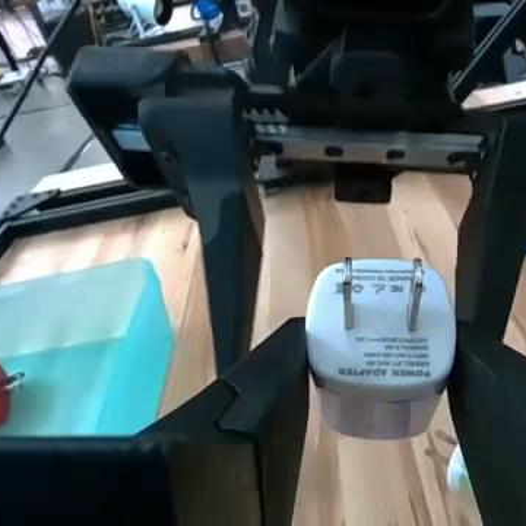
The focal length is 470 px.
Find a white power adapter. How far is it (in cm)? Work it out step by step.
Pixel: (379, 348)
Opposite edges: (379, 259), (379, 439)
Size in the image = 439 - 259 = 180 px
Physical size ≈ 3.8 cm
Depth = focal length × physical size / size in the image = 470 × 3.8 / 180 = 9.9 cm
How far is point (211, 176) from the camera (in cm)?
13.4
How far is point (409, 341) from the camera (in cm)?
9.2
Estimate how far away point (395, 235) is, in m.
0.452
